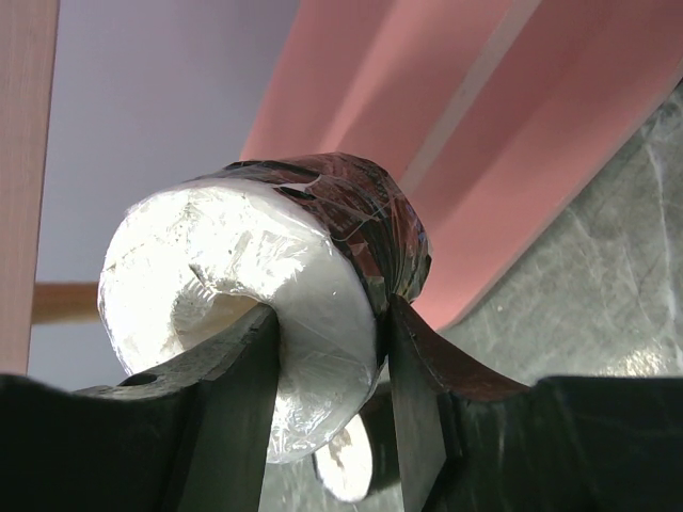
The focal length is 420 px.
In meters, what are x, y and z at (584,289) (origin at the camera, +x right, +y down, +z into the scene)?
(0.185, 0.028, 0.328)

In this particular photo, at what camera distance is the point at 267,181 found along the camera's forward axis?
0.131m

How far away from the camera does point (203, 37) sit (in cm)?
37.4

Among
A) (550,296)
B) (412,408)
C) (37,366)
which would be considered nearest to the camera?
(412,408)

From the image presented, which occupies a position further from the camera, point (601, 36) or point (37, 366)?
point (37, 366)

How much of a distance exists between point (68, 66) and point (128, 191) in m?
0.143

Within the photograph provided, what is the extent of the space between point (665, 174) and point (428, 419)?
0.320m

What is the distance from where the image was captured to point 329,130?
272mm

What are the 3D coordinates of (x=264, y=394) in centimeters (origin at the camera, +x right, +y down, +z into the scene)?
(-2.2, 3.6, 10.7)

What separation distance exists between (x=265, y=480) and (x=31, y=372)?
407mm

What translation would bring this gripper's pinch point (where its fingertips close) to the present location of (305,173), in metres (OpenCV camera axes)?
(-0.010, -0.047, 0.001)

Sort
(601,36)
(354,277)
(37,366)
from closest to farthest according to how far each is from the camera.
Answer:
(354,277) → (601,36) → (37,366)

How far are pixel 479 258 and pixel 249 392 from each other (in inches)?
12.31

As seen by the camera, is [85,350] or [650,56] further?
[85,350]

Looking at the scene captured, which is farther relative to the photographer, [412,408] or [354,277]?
[354,277]

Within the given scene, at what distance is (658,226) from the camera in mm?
291

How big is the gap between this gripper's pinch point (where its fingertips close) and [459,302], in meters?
0.263

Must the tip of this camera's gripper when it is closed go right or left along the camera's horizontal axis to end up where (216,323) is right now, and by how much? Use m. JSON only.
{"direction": "left", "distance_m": 0.039}

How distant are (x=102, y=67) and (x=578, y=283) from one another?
1.444 ft

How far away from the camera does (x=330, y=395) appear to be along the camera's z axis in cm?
13.6

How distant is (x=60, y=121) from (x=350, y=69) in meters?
0.294

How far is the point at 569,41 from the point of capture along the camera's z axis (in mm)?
316

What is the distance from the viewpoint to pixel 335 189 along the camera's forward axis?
0.148 metres

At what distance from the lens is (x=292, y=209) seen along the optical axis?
0.397 ft

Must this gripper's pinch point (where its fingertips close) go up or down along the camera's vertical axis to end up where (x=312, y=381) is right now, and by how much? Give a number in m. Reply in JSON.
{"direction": "down", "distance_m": 0.023}

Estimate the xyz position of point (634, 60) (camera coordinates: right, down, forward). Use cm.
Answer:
(19.4, -13.2, 28.2)

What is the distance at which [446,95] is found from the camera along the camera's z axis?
200mm
